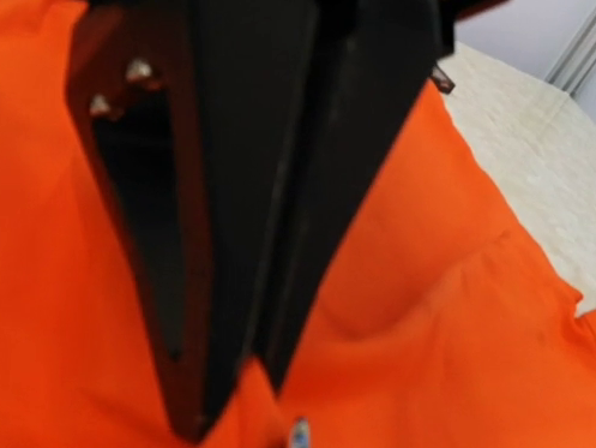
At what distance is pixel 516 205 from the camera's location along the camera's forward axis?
401mm

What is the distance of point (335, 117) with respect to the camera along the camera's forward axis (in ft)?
0.305

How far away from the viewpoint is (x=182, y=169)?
8.9cm

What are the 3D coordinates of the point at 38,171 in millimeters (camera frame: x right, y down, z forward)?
(-100, -21, 225)

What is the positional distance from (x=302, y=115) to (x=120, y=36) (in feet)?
0.106

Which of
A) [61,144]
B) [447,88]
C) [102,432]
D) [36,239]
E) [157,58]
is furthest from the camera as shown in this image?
[447,88]

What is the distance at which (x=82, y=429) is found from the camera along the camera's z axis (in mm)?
152

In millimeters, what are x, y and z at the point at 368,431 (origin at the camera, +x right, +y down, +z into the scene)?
(24, 68, 195)

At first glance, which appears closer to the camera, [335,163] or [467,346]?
[335,163]

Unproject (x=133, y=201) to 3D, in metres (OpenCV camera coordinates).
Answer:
(-0.032, -0.004, 0.116)

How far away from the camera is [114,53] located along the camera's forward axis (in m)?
0.098

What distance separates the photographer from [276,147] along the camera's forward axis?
0.088 metres

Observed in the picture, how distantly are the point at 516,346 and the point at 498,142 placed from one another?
0.254 m

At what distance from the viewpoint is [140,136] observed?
122mm

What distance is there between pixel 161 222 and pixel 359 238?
0.564 ft

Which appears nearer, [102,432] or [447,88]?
[102,432]

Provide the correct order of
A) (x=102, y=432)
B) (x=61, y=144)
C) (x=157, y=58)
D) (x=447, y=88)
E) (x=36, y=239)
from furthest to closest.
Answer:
(x=447, y=88), (x=61, y=144), (x=36, y=239), (x=102, y=432), (x=157, y=58)

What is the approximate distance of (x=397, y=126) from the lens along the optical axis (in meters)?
0.100

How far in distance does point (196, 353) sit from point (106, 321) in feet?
0.306

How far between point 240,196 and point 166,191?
0.038 meters

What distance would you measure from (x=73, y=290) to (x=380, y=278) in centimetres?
13.2

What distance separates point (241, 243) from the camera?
0.295ft

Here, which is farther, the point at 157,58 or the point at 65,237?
the point at 65,237
